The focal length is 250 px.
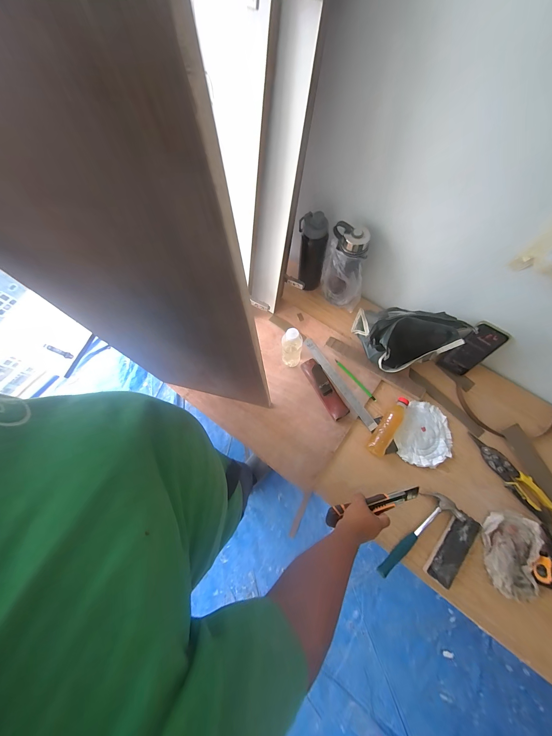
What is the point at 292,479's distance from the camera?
68.7 centimetres

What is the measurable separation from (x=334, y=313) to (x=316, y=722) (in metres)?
1.536

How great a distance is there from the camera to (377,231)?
0.674 metres

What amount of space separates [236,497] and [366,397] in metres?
0.461

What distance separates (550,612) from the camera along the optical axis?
57.9 centimetres

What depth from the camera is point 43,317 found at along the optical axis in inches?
28.73

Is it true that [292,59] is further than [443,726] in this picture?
No

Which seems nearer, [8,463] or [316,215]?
[8,463]

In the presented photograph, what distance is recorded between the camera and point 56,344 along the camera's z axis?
0.777 metres

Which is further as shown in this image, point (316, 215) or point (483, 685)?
point (483, 685)

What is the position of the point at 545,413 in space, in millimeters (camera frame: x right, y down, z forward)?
(754, 127, 707)

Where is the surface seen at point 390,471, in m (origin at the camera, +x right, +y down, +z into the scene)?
(0.312, 0.282, 0.689)

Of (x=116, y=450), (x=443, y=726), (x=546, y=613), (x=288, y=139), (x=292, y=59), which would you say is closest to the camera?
(x=116, y=450)

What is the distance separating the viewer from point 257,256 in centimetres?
66.0

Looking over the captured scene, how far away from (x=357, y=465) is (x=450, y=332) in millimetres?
413

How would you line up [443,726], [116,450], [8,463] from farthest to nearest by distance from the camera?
[443,726] > [116,450] > [8,463]

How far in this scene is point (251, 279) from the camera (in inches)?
28.15

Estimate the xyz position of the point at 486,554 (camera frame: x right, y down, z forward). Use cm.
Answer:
(51.0, 45.0, 61.3)

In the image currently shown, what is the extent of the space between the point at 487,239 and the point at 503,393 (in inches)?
17.08

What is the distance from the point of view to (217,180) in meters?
0.160

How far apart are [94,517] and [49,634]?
0.058 m

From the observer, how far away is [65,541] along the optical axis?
154 mm

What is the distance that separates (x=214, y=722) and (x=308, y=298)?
879mm
